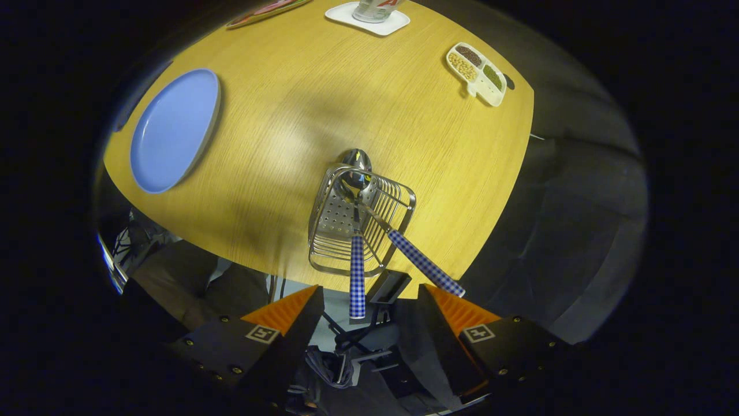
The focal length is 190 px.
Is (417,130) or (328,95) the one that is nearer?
(328,95)

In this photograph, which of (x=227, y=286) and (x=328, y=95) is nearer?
(x=328, y=95)

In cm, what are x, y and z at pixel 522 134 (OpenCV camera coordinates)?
(36.0, -22.5, 31.1)

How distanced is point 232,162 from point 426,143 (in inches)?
10.80

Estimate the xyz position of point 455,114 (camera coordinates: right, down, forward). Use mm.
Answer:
(137, -195, 252)

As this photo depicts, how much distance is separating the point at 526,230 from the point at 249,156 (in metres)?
0.66

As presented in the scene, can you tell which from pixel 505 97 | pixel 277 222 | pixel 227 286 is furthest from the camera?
pixel 227 286

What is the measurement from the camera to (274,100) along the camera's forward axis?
0.17m

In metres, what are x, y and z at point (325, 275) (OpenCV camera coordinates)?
(-0.075, 0.108, 0.276)

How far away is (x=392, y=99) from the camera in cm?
21.9

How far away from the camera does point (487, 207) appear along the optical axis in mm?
333

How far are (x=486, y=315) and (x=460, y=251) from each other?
0.922 ft

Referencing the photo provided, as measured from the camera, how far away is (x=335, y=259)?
0.27 meters

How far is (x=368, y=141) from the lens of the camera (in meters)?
0.23

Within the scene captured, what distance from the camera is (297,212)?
23.5cm

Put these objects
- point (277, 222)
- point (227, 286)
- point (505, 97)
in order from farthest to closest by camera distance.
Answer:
point (227, 286), point (505, 97), point (277, 222)

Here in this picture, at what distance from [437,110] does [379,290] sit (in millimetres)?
359

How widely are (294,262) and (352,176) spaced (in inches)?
6.49

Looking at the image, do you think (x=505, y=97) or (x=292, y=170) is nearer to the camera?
(x=292, y=170)

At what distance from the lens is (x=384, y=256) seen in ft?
0.97

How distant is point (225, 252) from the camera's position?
0.709 feet

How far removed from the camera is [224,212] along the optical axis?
20.2 centimetres

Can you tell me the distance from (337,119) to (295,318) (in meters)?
0.24
